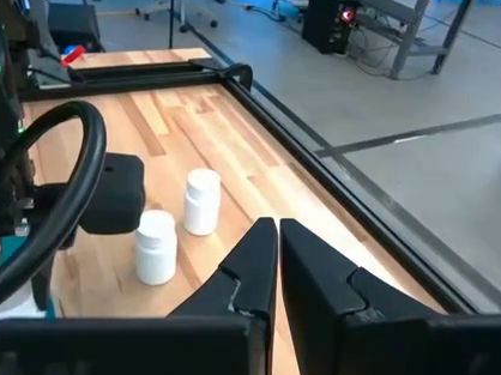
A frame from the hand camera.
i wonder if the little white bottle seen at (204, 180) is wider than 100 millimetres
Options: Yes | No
No

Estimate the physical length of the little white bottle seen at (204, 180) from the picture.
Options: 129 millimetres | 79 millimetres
79 millimetres

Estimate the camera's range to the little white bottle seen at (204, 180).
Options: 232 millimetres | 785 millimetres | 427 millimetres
427 millimetres

